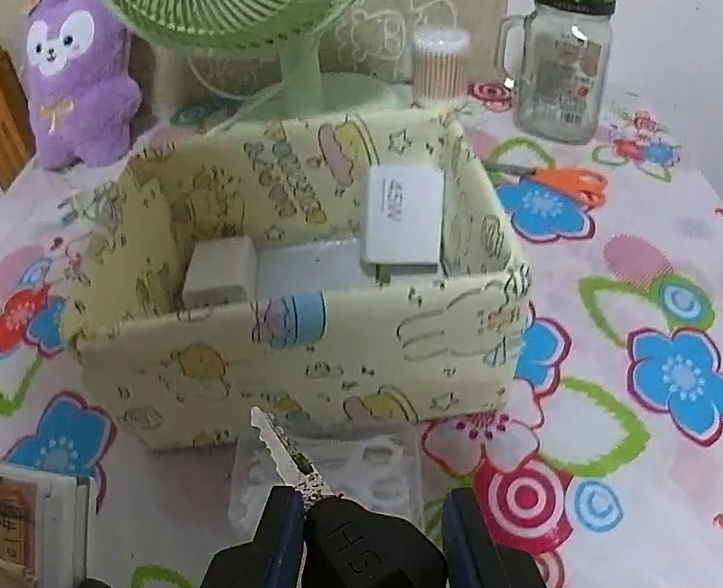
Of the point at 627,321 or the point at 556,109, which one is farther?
the point at 556,109

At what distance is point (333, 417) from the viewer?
0.250m

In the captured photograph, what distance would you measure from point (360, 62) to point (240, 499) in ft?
1.571

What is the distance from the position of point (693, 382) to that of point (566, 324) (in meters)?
0.087

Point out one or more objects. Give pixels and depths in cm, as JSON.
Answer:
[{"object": "black-headed key", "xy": [368, 570], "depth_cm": 10.4}]

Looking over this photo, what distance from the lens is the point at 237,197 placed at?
12.93 inches

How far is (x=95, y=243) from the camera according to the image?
24.4 centimetres

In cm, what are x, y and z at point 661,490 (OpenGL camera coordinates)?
(15.2, -9.5, -23.0)

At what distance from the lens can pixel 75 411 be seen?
292mm

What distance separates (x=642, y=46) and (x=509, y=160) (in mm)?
277

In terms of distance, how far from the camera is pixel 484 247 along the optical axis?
0.793 feet

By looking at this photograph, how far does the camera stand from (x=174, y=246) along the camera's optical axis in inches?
13.14

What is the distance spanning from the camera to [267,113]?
479 millimetres

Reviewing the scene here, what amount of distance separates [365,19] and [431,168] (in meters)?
0.291

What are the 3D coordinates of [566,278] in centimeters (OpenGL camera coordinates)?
(13.3, 1.3, -33.7)

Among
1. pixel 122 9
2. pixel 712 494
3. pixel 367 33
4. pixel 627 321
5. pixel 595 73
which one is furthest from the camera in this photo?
pixel 367 33

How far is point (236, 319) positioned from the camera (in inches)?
7.80
